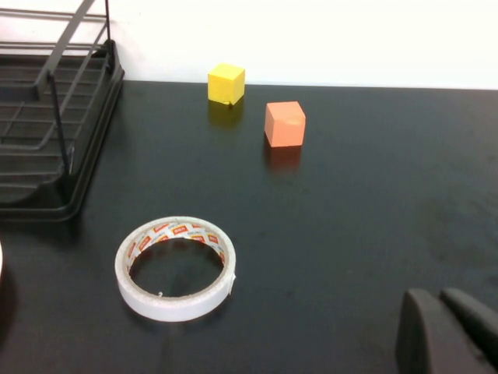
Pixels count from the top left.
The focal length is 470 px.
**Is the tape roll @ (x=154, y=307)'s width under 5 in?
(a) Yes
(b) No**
(a) Yes

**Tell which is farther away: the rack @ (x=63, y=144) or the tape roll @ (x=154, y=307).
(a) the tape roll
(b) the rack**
(b) the rack

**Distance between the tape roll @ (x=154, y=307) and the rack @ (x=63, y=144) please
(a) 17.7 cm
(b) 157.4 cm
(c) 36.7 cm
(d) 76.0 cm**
(a) 17.7 cm

